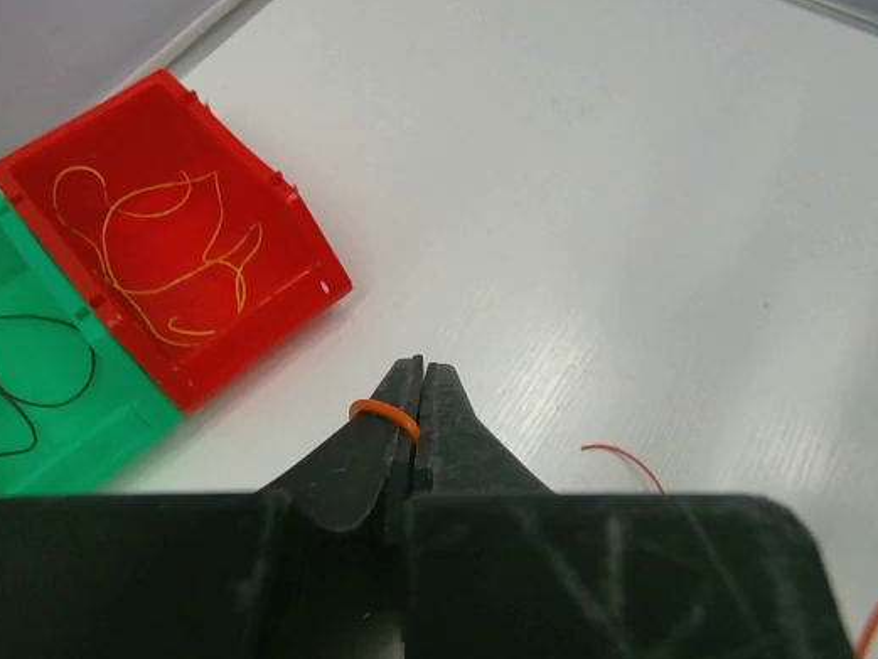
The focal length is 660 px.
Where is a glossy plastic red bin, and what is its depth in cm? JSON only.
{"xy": [194, 332], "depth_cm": 39.4}
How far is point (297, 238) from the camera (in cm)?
38.8
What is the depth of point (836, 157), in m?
0.476
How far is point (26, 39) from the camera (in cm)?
44.5
